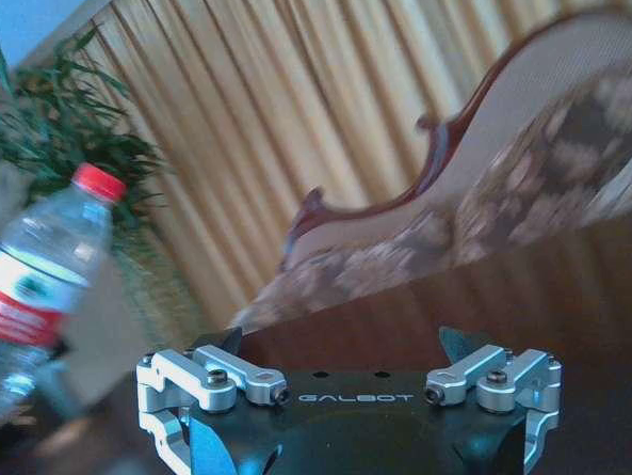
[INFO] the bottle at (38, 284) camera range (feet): 1
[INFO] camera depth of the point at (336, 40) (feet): 7
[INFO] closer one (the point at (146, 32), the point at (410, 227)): point at (410, 227)
